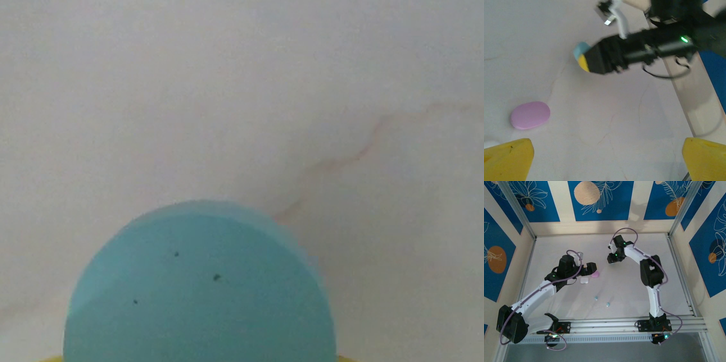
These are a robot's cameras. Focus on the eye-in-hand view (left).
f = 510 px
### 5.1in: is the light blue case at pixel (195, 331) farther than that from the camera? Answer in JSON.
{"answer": false}

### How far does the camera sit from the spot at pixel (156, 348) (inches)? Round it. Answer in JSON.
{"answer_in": 3}

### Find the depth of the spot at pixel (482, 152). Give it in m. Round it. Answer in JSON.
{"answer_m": 0.12}

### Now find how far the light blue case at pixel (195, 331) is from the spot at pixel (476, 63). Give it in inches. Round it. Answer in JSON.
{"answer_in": 3}

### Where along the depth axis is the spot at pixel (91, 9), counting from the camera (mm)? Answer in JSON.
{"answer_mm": 129}

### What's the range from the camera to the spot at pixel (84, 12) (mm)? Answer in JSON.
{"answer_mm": 130}

